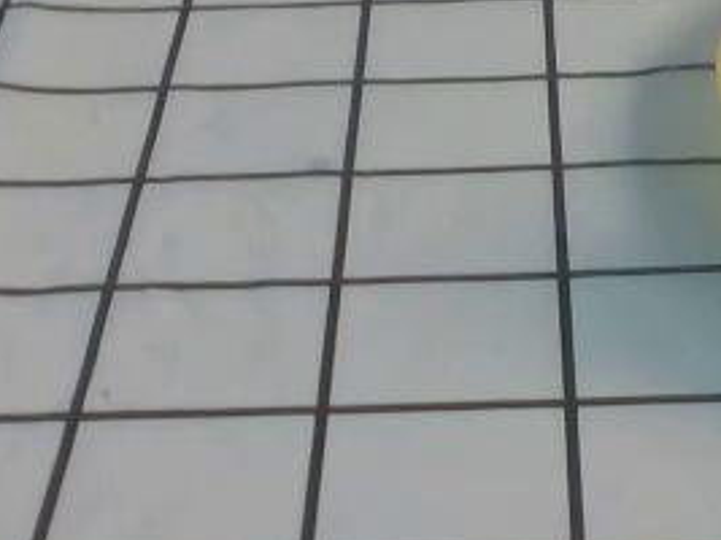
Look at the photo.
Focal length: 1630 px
1. For this image, determine the depth of pixel (247,211). (Unit: centimetres)
36
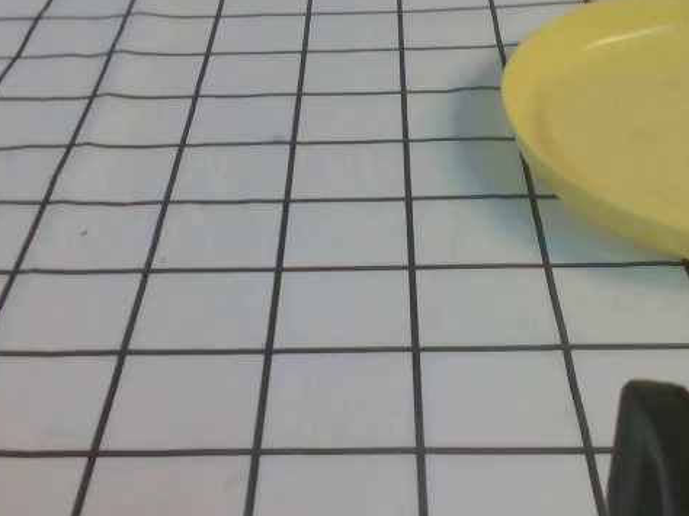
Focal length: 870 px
2. For this image, determine the depth of the yellow plate at (529,118). (Unit: centimetres)
37
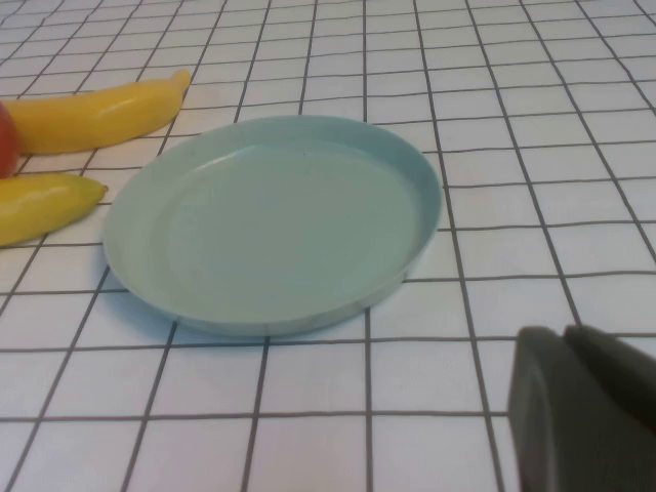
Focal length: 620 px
3. For this image, determine the depth of pixel (519,261). (Unit: centimetres)
33
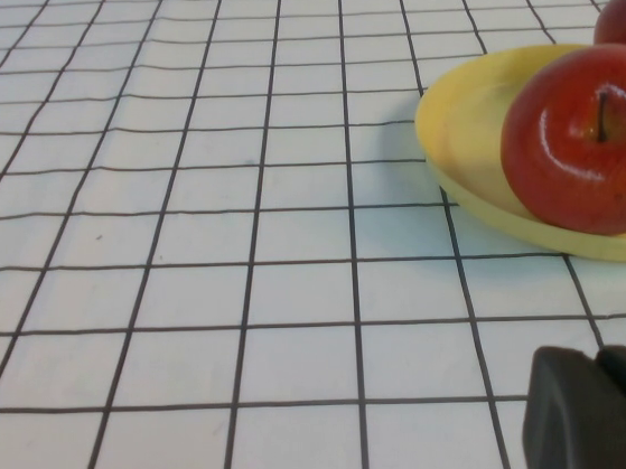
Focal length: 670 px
4. For this image, determine the depth of pixel (293,275). (Unit: centimetres)
30
